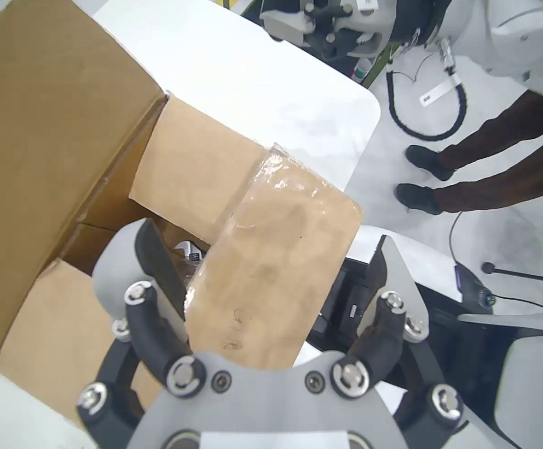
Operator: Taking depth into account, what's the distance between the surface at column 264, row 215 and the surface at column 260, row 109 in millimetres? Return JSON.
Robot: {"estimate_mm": 289}
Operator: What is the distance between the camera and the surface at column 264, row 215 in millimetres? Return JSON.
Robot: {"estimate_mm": 205}
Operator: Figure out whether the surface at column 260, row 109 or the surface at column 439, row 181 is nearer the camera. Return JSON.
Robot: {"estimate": "surface at column 260, row 109"}
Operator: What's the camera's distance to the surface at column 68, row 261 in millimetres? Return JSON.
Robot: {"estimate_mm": 206}
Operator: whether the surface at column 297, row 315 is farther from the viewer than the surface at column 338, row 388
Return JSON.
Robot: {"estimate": true}
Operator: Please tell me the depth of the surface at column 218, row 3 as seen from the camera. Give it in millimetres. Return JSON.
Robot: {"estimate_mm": 1108}
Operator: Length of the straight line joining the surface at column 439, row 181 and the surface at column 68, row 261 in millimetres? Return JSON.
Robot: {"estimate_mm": 1444}
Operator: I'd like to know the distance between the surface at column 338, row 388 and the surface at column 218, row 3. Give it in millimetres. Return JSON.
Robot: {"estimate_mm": 1640}
